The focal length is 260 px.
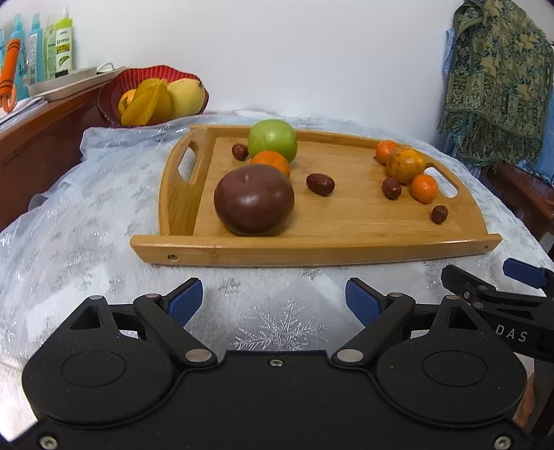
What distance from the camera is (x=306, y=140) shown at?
0.39 metres

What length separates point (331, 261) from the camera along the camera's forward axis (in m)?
0.20

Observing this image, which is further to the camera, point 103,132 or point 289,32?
point 289,32

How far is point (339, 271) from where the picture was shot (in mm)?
206

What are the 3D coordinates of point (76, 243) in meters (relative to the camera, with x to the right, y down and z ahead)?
(-0.192, 0.025, 0.194)

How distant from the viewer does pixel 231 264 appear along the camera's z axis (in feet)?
0.62

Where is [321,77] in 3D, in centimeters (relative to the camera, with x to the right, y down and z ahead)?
(12.1, -37.3, 60.9)

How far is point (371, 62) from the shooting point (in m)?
0.58

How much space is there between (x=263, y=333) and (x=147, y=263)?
0.349ft

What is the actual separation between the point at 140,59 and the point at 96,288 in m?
0.63

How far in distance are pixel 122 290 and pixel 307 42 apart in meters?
0.66

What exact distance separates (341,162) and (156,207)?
0.24 m

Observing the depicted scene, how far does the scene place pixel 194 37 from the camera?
0.51m

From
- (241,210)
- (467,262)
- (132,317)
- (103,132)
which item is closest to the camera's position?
(132,317)

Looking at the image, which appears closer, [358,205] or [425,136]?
[358,205]

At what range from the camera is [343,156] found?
36.0 centimetres

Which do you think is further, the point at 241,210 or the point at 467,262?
the point at 467,262

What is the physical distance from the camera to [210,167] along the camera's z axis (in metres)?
0.30

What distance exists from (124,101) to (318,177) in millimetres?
377

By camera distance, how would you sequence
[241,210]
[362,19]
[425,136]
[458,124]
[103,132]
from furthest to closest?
1. [425,136]
2. [458,124]
3. [362,19]
4. [103,132]
5. [241,210]

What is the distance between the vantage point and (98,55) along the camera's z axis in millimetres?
481

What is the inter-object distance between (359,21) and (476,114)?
40.8cm

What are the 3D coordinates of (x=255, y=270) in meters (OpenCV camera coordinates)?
(-0.015, 0.040, 0.196)
